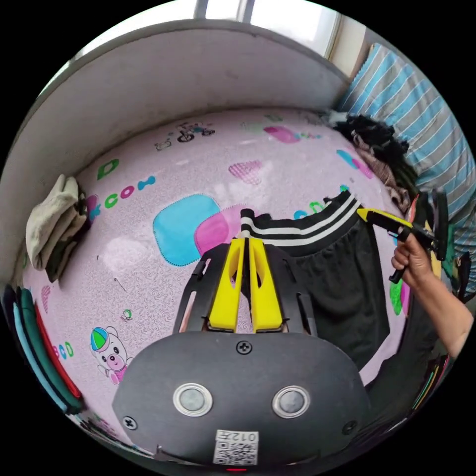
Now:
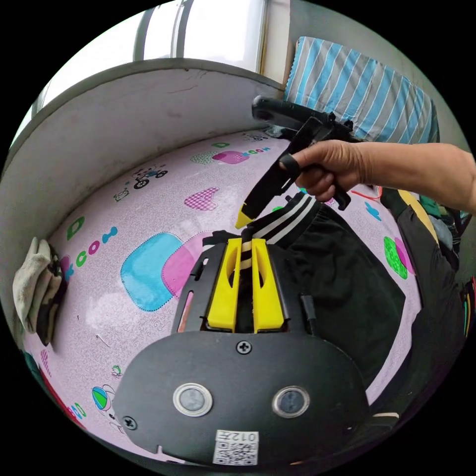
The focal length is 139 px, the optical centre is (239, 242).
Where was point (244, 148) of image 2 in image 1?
[297, 129]
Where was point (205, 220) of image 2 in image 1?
[246, 193]
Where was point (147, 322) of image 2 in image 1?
[171, 274]
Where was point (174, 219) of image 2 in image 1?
[216, 183]
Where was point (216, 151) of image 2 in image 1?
[268, 123]
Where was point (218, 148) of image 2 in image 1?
[271, 120]
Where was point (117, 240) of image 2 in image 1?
[154, 190]
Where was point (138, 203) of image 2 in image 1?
[180, 157]
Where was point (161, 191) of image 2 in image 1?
[207, 151]
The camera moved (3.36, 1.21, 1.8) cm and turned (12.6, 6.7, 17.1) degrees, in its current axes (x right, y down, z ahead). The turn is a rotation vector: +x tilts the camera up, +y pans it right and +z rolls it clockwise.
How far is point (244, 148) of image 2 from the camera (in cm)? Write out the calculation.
Same point in image 1: (297, 129)
Lens distortion: too large to triangulate
Estimated depth ≈ 62.7 cm
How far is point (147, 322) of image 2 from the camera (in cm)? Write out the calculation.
Same point in image 1: (171, 274)
Lens distortion: too large to triangulate
Estimated depth ≈ 17.7 cm
